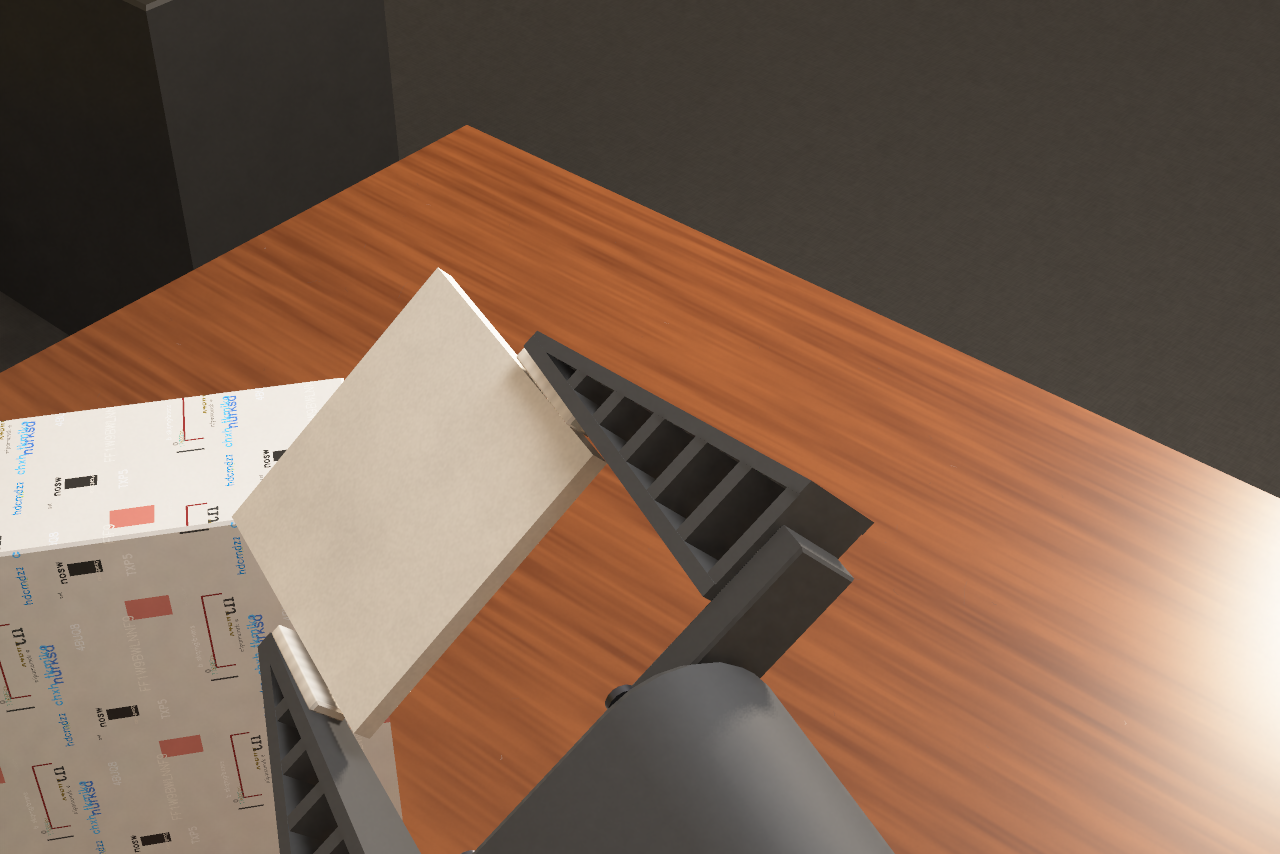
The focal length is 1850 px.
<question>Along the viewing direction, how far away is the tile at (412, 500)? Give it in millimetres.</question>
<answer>322</answer>
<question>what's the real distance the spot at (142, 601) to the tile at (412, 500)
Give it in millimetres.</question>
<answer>161</answer>
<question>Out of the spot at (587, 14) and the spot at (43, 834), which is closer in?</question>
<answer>spot at (43, 834)</answer>
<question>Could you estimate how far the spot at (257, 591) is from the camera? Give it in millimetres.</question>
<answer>462</answer>
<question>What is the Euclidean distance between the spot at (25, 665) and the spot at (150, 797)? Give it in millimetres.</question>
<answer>60</answer>
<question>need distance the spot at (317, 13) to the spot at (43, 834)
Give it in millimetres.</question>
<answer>1564</answer>
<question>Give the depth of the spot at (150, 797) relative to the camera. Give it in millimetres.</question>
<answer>500</answer>
